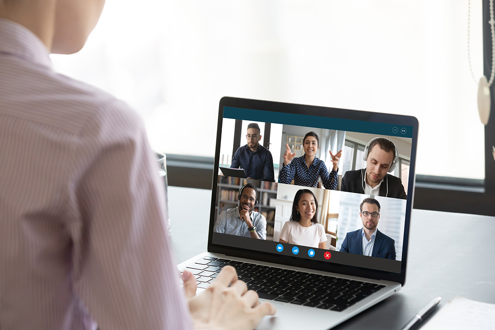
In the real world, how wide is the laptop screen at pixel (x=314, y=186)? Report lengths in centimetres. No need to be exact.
27 centimetres
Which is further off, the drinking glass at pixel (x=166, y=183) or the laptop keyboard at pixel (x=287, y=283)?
the drinking glass
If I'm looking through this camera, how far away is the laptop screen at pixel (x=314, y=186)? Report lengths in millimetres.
931 millimetres
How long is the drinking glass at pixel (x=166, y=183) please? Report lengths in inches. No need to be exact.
5 inches
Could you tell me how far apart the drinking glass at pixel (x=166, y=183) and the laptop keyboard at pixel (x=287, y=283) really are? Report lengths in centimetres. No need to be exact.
25 centimetres
